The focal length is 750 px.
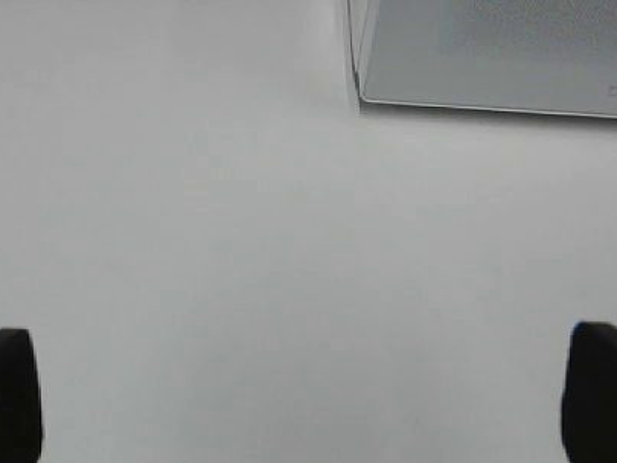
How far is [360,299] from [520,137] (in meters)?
0.185

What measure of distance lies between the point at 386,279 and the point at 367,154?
4.03 inches

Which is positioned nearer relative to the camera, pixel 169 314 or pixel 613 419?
pixel 613 419

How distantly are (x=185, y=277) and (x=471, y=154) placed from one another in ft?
0.703

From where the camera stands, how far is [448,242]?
464 millimetres

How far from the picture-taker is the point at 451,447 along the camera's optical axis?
382mm

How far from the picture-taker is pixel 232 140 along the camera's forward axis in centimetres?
50.4

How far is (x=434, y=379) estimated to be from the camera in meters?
0.405

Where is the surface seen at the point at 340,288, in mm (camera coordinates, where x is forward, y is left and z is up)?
(437, -18, -33)

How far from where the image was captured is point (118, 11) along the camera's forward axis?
1.915ft

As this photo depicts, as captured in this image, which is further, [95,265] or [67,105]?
[67,105]

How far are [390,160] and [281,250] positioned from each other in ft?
0.356

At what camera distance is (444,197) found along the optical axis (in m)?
0.486

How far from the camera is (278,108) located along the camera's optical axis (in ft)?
1.734

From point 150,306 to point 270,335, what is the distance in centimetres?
6.8

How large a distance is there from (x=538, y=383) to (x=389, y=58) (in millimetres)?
215

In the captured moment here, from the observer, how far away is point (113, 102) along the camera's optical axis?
51.7cm

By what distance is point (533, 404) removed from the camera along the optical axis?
401 mm

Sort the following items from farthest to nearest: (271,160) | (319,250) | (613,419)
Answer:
(271,160) > (319,250) > (613,419)

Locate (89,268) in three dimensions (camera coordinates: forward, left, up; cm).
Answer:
(42.9, 12.5, -2.1)

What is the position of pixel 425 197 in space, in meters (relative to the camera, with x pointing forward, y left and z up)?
(0.486, -0.076, 0.022)

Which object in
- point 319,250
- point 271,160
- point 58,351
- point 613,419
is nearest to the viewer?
point 613,419
